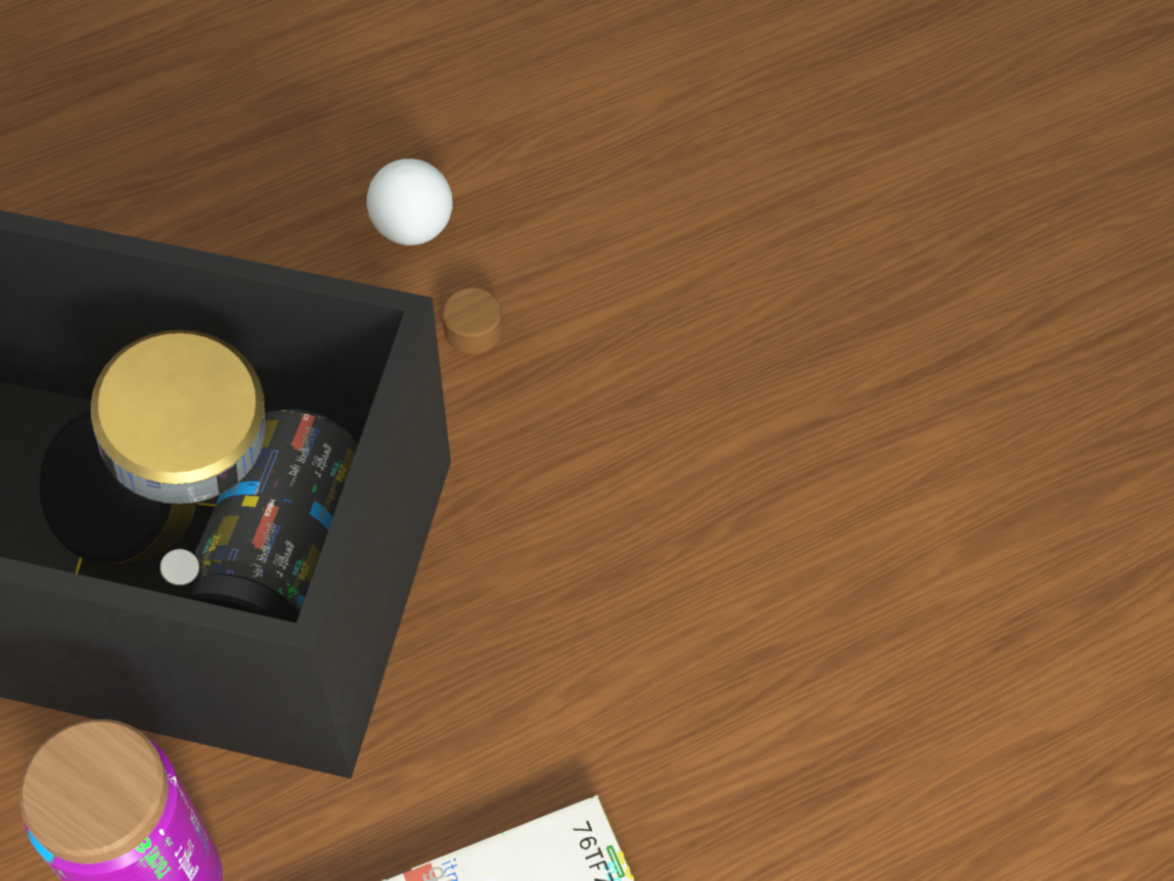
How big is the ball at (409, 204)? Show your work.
Real size ≈ 5.2 cm
Edges: (409, 159), (409, 244)
Size in pixels = 244 - 159 = 85 px
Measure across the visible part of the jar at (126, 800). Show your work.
Real size ≈ 7.7 cm
Edges: (20, 800), (190, 800)
Size in pixels = 190 - 20 = 170 px
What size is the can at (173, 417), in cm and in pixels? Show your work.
Real size ≈ 8.4 cm
Edges: (96, 437), (263, 395)
Size in pixels = √((263 - 96)² + (437 - 395)²) = 172 px
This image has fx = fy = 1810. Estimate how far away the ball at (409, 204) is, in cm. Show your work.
Depth = focal length × real size / size in pixels = 1810 × 5.2 / 85 = 110.7 cm
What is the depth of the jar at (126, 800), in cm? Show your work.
Depth = focal length × real size / size in pixels = 1810 × 7.7 / 170 = 82.0 cm
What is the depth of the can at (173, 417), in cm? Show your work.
Depth = focal length × real size / size in pixels = 1810 × 8.4 / 172 = 88.4 cm
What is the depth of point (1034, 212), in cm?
116.3
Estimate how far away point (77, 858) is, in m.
0.797
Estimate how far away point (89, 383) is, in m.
1.063
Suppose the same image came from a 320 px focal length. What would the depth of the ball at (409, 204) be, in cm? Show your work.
Depth = focal length × real size / size in pixels = 320 × 5.2 / 85 = 19.6 cm
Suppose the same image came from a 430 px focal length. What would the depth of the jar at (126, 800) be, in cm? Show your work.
Depth = focal length × real size / size in pixels = 430 × 7.7 / 170 = 19.5 cm
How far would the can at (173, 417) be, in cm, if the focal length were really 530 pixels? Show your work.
Depth = focal length × real size / size in pixels = 530 × 8.4 / 172 = 25.9 cm
